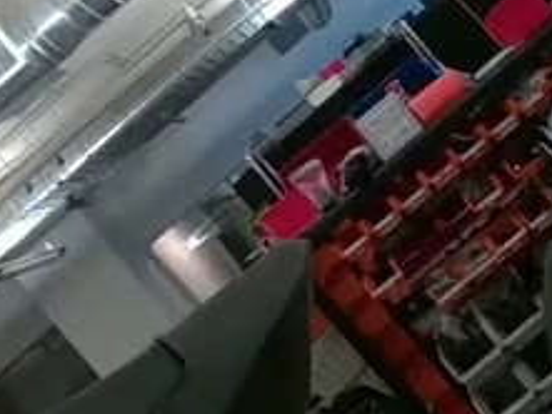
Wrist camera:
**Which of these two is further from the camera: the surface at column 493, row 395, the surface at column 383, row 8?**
The more distant is the surface at column 383, row 8.

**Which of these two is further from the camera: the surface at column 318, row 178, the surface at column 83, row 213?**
The more distant is the surface at column 83, row 213.

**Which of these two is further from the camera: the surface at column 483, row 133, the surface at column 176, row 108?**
The more distant is the surface at column 176, row 108.

